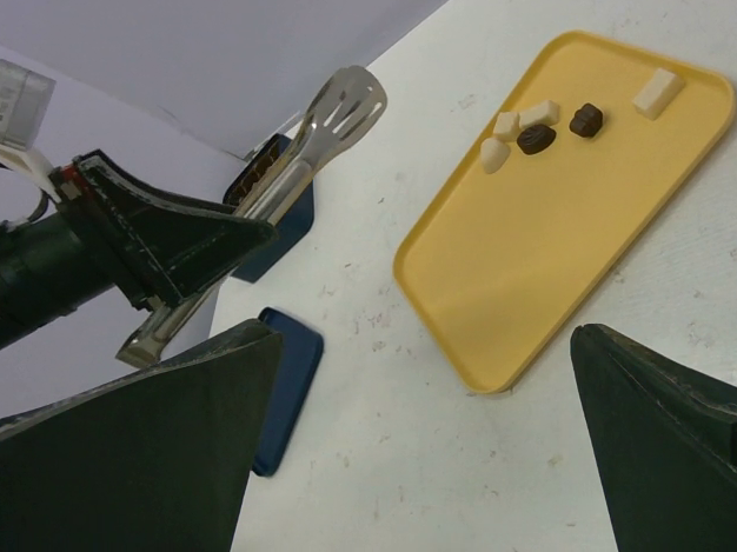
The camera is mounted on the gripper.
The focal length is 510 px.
<question>sideways move needed to align with the dark chocolate at 535,139, in cm? Roughly is fine.</question>
<answer>right: 10</answer>
<question>Does the yellow tray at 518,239 lie left or right of the jaws?</question>
<answer>right</answer>
<question>In gripper-forward terms, how far away is the yellow tray from the tips, in cm? Roughly is fine.</question>
<answer>23</answer>
<question>How far forward along the gripper's pointing direction does the dark chocolate at 535,139 sit relative to the gripper's fingertips, in cm? Roughly is fine.</question>
<answer>31</answer>
